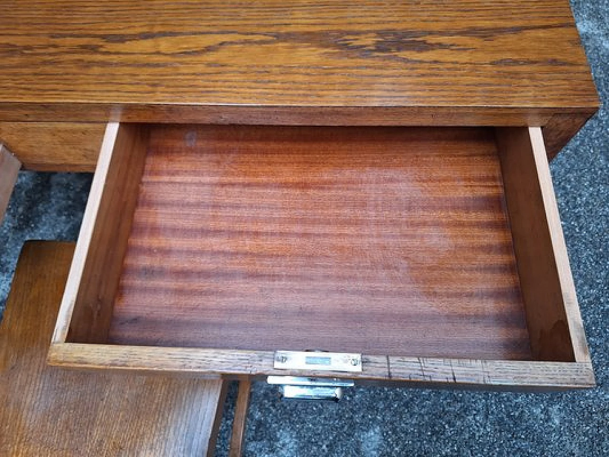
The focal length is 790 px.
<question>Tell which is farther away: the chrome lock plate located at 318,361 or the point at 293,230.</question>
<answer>The point at 293,230</answer>
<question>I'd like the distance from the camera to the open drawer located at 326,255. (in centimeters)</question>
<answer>67.2 centimeters</answer>
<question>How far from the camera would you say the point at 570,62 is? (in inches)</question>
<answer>25.4 inches</answer>
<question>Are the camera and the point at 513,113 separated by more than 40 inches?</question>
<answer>No</answer>
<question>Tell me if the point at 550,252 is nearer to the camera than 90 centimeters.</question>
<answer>Yes</answer>
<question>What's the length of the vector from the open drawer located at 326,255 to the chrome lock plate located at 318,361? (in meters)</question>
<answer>0.139 meters</answer>
